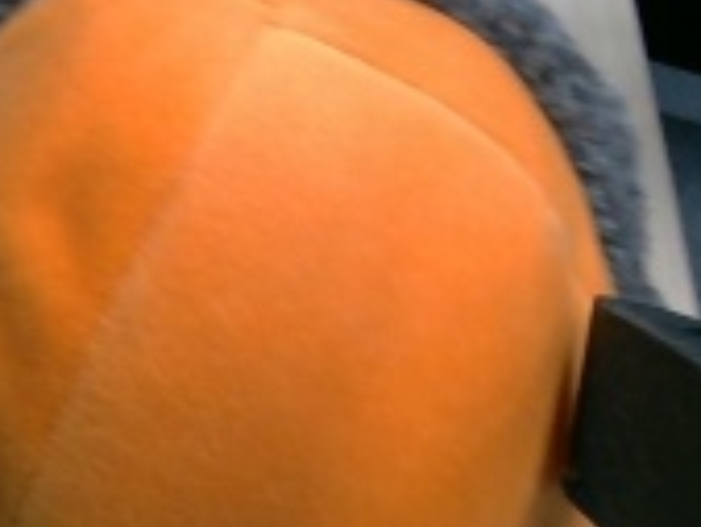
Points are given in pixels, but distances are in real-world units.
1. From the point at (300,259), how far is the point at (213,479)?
0.8 inches
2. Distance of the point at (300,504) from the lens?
3.2 inches
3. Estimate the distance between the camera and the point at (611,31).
15.0 inches
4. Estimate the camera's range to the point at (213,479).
3.1 inches
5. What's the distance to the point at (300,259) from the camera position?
3.2 inches
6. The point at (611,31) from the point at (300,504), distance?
13.3 inches
